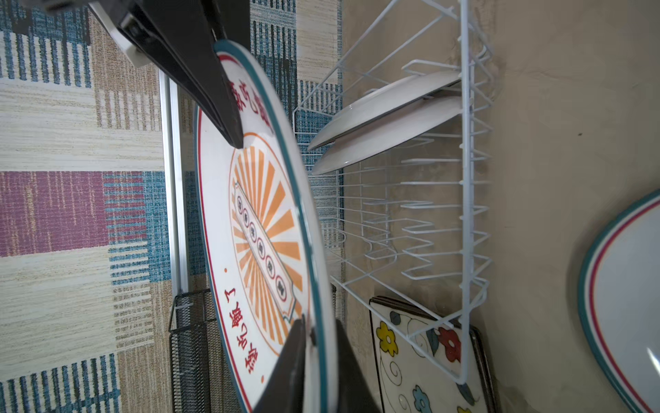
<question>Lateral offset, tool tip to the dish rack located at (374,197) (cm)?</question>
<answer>11 centimeters right, approximately.</answer>
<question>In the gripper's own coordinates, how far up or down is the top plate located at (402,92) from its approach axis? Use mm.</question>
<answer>Move 76 millimeters up.</answer>
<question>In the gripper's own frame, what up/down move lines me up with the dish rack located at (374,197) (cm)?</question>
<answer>It's 12 centimeters down in the gripper's frame.</answer>
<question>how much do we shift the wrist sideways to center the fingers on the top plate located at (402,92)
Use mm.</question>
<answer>About 71 millimeters right, I think.</answer>
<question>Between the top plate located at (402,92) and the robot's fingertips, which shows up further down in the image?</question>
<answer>In the image, the robot's fingertips appear further down.</answer>
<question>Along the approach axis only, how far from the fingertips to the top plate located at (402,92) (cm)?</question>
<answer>I'd say 15 centimeters.</answer>
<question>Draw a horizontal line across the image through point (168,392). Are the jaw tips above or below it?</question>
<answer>The jaw tips appear above point (168,392) in the image.</answer>
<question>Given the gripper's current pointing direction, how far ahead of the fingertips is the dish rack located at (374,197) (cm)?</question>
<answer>Roughly 36 centimeters.</answer>
